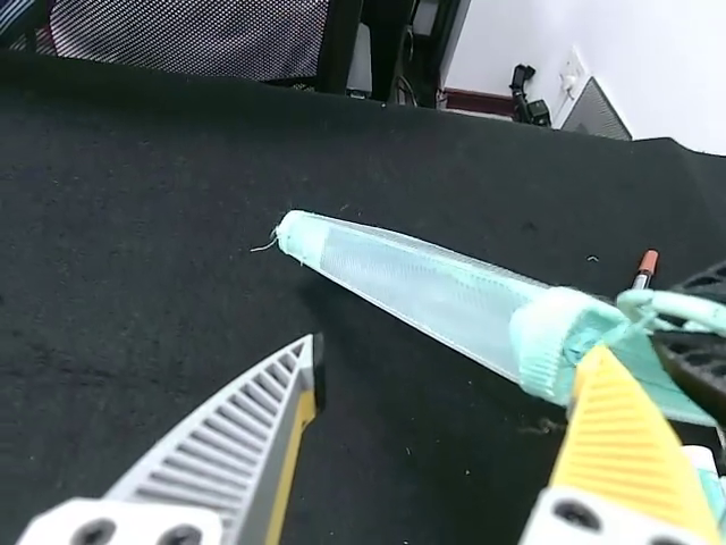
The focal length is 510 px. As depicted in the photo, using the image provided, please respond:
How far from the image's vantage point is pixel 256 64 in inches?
25.93

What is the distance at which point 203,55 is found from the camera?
62.0 cm

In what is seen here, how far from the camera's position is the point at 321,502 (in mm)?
240

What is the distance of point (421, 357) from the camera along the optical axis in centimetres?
29.7

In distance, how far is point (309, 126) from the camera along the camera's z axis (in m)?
0.425

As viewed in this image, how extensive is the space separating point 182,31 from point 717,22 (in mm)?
1003

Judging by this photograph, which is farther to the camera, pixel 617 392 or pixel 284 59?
pixel 284 59

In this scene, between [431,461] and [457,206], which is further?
[457,206]

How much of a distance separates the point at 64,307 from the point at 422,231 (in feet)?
0.747

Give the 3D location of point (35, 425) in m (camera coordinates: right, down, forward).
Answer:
(-0.148, 0.075, 0.243)

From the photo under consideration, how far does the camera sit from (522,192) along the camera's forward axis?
409 mm

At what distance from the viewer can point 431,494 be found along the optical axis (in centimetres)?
25.1

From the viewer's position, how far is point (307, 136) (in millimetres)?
415

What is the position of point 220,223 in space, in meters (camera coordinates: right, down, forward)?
(-0.086, -0.028, 0.340)

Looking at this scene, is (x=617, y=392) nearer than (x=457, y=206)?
Yes

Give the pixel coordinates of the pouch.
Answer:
(420, 290)

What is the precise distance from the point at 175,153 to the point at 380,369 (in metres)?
0.220

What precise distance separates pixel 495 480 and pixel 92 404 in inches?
7.98
